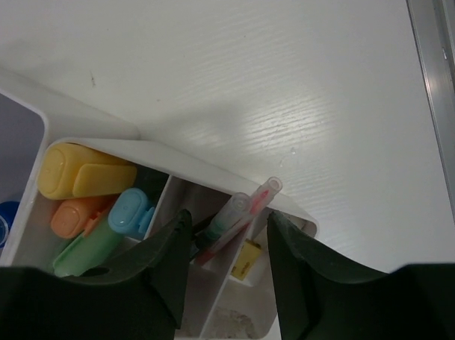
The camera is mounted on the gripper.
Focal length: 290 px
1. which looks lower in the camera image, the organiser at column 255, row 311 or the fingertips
The organiser at column 255, row 311 is lower in the camera image.
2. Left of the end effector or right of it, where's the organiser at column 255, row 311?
It's right for the organiser at column 255, row 311.
